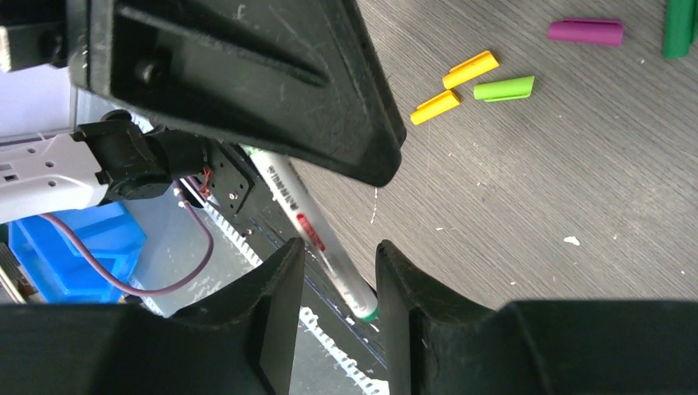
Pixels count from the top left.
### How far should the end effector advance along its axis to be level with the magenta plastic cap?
Estimated 0.144 meters.

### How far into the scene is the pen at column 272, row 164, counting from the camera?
It's roughly 0.120 meters from the lens.

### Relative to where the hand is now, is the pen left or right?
I'm going with left.

